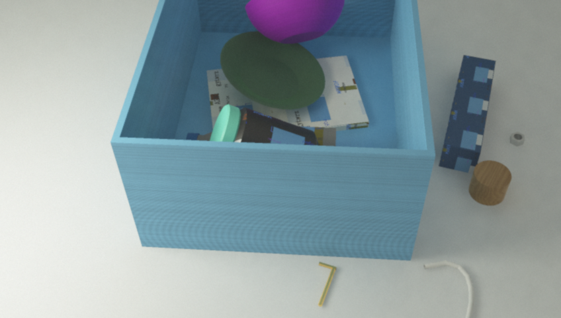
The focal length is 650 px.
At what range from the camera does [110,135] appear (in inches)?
33.55

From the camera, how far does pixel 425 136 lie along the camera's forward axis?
606mm

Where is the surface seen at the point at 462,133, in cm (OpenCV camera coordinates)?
(22.0, -3.1, 78.9)

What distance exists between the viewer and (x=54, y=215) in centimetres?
76.5

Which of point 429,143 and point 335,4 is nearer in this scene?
point 429,143

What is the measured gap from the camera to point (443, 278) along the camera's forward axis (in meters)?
0.699

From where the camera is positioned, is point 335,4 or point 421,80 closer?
point 421,80

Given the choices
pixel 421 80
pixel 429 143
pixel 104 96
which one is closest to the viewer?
pixel 429 143

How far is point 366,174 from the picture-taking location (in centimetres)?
61.5

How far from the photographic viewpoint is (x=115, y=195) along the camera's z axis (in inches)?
30.85

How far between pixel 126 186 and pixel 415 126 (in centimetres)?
30.1

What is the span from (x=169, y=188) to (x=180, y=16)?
0.945 feet

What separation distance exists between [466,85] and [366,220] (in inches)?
11.19

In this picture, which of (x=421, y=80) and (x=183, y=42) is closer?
(x=421, y=80)

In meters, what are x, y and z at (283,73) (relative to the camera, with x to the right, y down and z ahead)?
(0.004, -0.117, 0.892)

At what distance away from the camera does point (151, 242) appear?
0.725 metres

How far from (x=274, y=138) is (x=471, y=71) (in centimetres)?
33.2

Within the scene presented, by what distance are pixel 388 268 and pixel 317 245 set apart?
0.267 ft

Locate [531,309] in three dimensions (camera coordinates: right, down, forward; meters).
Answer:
(0.259, 0.156, 0.672)

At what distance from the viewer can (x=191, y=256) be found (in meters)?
0.724

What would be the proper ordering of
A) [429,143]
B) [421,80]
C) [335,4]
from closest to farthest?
1. [429,143]
2. [421,80]
3. [335,4]

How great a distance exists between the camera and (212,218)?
684 millimetres

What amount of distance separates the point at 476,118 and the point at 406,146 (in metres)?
0.125
